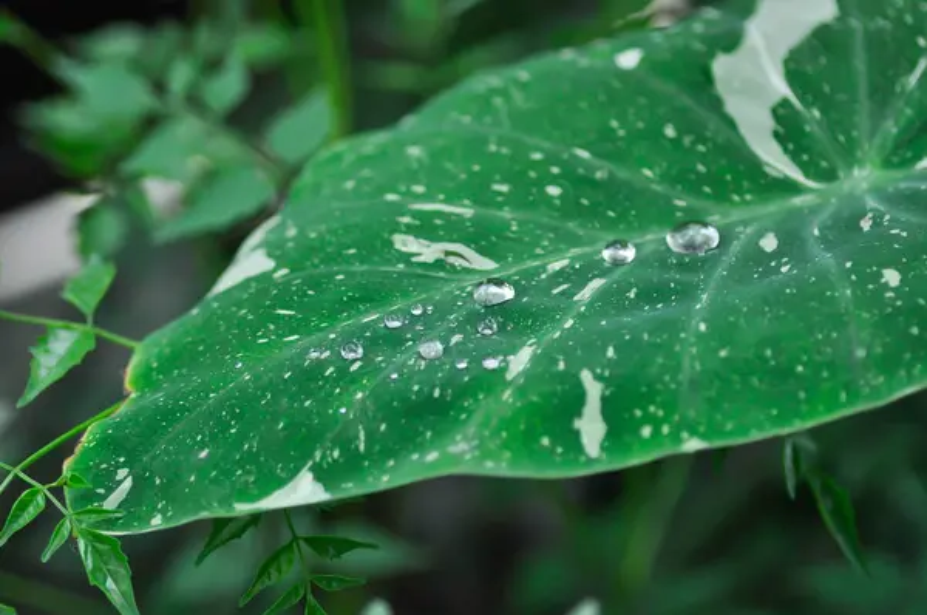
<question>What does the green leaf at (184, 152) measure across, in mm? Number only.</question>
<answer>13</answer>
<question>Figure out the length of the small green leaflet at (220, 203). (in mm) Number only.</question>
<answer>24</answer>
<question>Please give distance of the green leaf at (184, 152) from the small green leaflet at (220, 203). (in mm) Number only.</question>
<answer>19</answer>
